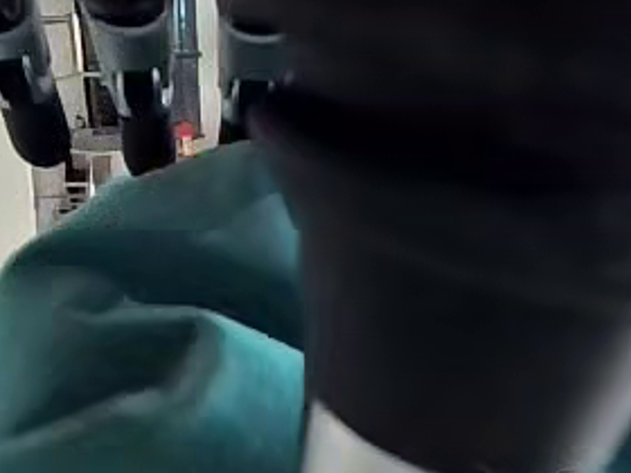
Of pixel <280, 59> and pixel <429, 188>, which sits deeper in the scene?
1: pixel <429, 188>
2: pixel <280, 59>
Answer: 2
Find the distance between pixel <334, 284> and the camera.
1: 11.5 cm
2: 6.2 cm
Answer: 2
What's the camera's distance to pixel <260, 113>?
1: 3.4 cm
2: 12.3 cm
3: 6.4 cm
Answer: 3
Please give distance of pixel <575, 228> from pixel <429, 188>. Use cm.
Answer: 1.1 cm
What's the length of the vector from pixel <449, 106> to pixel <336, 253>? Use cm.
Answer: 1.5 cm
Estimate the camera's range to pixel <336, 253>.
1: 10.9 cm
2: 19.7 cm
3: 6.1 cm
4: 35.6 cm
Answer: 3
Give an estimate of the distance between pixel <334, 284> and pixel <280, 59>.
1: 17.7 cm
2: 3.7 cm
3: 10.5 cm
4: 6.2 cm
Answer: 4
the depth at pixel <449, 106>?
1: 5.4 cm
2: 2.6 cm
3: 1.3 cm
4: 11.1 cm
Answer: 1
